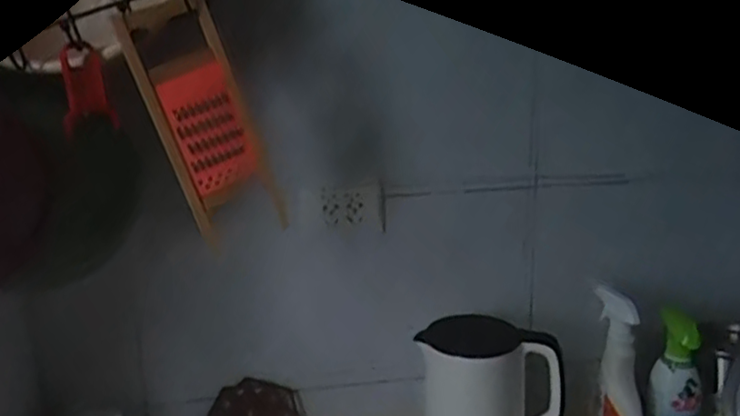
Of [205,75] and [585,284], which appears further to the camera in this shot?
[585,284]

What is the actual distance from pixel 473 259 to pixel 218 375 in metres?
0.442

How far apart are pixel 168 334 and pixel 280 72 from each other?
413mm

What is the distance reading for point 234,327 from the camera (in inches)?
39.87

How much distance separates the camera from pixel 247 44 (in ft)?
2.965

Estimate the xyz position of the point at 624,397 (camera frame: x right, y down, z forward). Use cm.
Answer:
(37.3, 27.8, 99.8)

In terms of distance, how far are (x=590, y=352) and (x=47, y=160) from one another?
88.9 centimetres

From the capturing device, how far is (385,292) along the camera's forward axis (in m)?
1.028

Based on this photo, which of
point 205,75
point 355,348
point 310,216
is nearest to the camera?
point 205,75

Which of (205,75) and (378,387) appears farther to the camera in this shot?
(378,387)

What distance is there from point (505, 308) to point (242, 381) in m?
0.469

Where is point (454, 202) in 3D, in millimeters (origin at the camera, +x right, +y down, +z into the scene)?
(127, -9, 1025)

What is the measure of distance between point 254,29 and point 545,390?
623mm

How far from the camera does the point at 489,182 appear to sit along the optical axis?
96.1cm

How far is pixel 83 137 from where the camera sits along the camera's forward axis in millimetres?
669

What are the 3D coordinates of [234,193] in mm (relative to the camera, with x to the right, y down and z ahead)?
(-182, -19, 911)

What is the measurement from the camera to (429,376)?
0.939 m

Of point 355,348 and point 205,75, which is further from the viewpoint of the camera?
point 355,348

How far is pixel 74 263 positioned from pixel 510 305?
2.385 feet

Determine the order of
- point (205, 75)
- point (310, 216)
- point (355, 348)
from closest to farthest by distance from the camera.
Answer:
point (205, 75)
point (310, 216)
point (355, 348)

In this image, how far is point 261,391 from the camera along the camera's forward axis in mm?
1022

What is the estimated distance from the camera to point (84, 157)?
672 millimetres

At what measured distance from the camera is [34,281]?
698 mm
